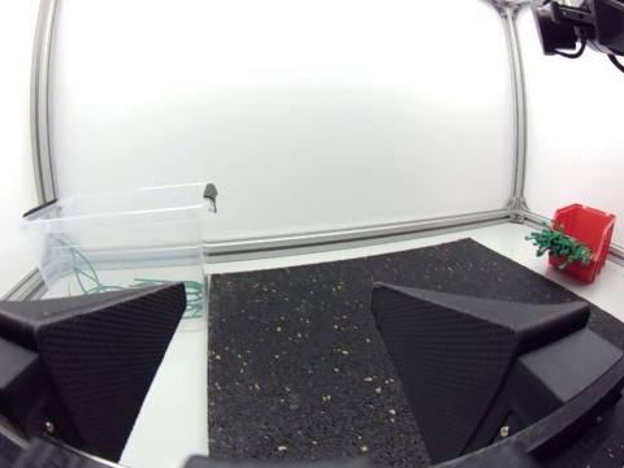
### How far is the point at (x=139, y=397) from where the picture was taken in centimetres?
Around 6.0 centimetres.

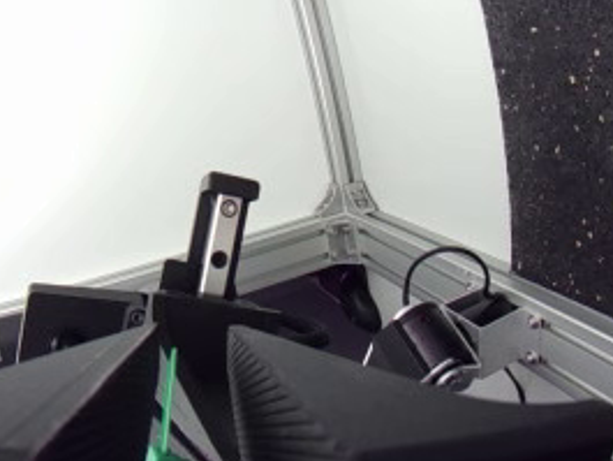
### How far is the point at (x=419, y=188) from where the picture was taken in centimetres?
Around 66.8 centimetres.

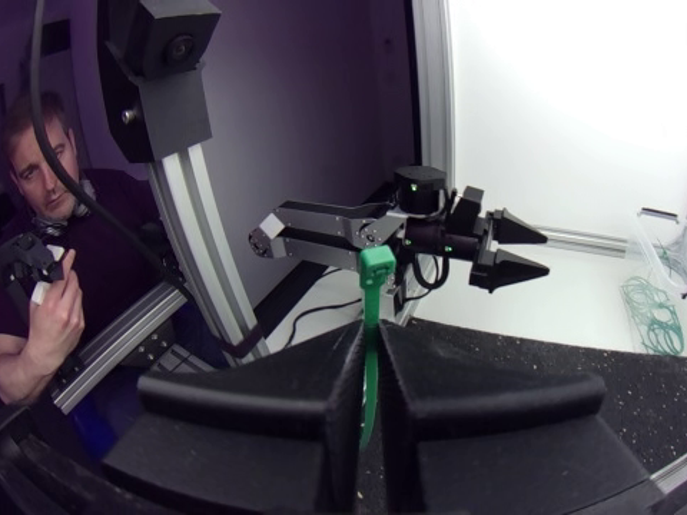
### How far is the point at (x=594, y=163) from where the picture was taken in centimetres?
Around 57.7 centimetres.

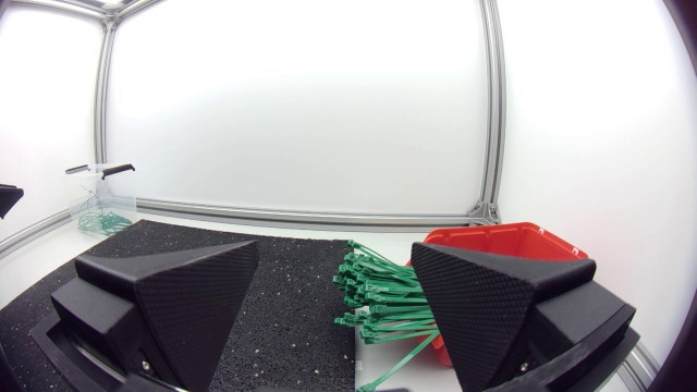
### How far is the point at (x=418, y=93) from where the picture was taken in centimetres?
Around 57.4 centimetres.

